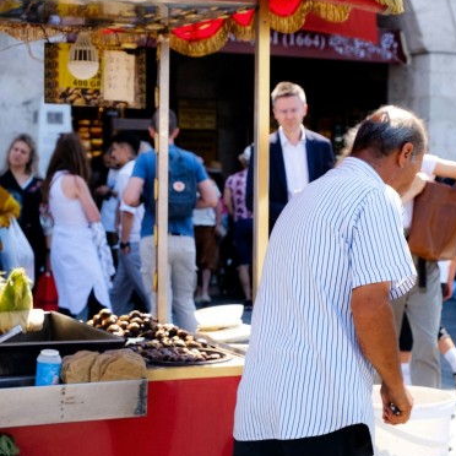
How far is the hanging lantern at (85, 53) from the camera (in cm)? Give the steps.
Edges: (83, 31), (83, 81)
Physical size ~ 23.2 cm
Apparent size = 81 - 31 = 50 px
Focal length ~ 1180 px
Depth = focal length * physical size / apparent size = 1180 * 23.2 / 50 = 547.5 cm
